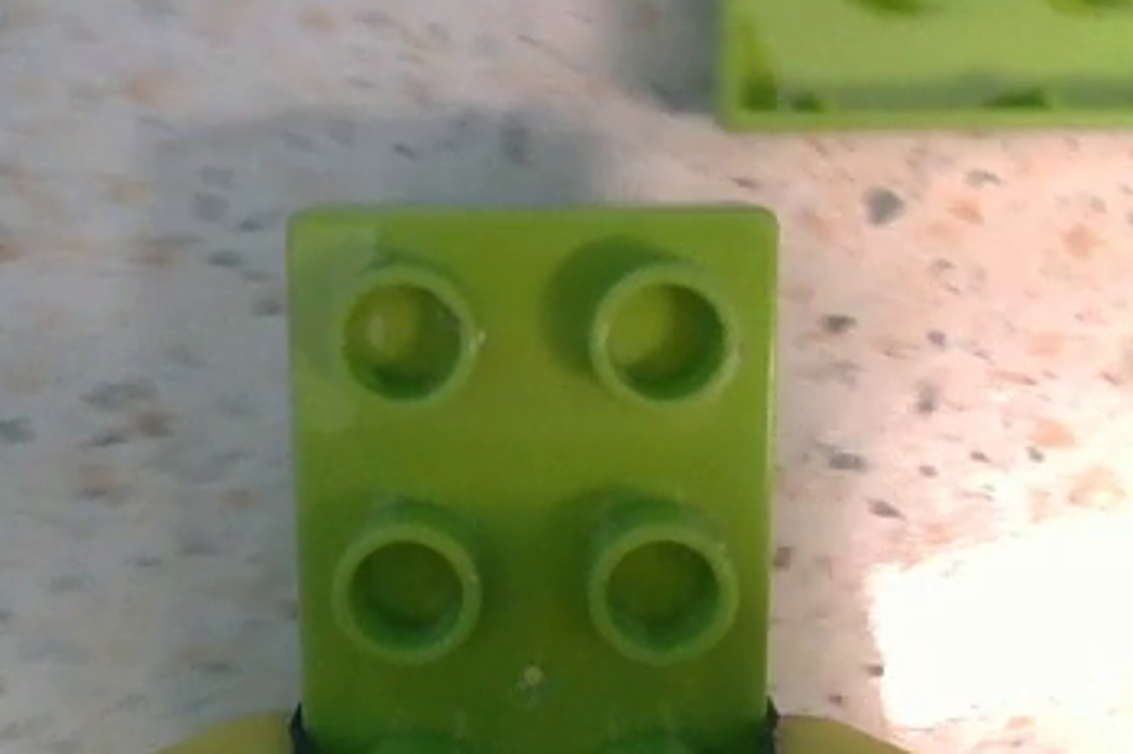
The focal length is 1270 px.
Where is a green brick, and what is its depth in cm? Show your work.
Pixel: (529, 383)
Edge pixels: (305, 656), (765, 656)
Span in the image = 765 - 305 = 460 px
Actual span: about 3.0 cm
Distance = focal length * actual span / span in the image = 1270 * 3.0 / 460 = 8.3 cm
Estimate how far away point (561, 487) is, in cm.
8.0
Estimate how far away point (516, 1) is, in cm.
10.5
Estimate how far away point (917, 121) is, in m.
0.090
